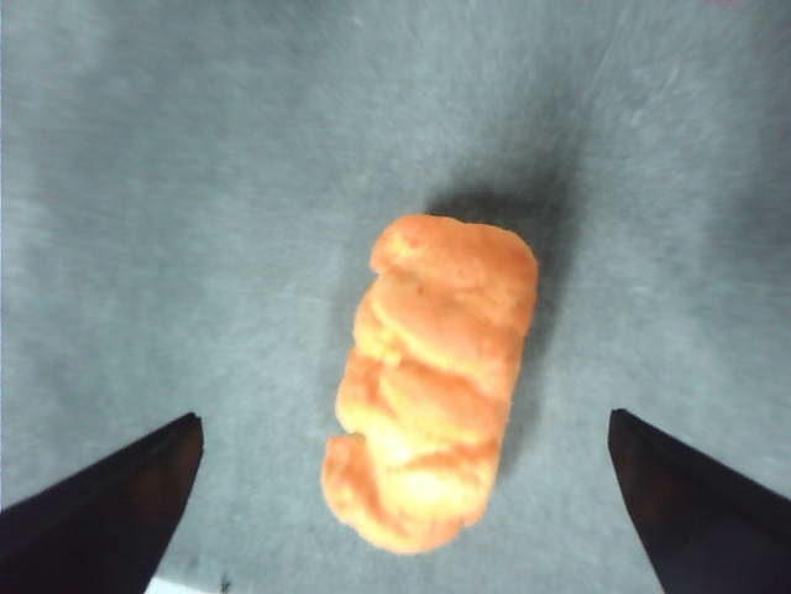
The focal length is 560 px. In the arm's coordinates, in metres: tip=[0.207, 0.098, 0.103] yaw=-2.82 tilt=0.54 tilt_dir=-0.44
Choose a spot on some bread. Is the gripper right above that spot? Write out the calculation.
Bread: pixel (431, 380)
Spot straight below the gripper: (460, 399)
Error right in the picture ~ -0.008 m
Error up in the picture ~ 0.005 m
Picture right, in the arm's axes = (cos(yaw), sin(yaw)) = (cos(-2.82), sin(-2.82)) = (-0.949, -0.316)
Picture up, in the arm's axes = (-sin(yaw), cos(yaw)) = (0.316, -0.949)
Move = error right * picture right + error up * picture up = -0.008 * (-0.949, -0.316) + 0.005 * (0.316, -0.949) = (0.009, -0.002) m
Target = tip + move = (0.207, 0.098) + (0.009, -0.002) = (0.216, 0.096) m
Length of the move = sqrt(0.009**2 + (-0.002)**2) = 0.009 m
Lined up (within 0.02 m)? 0.009 < 0.02, so yes
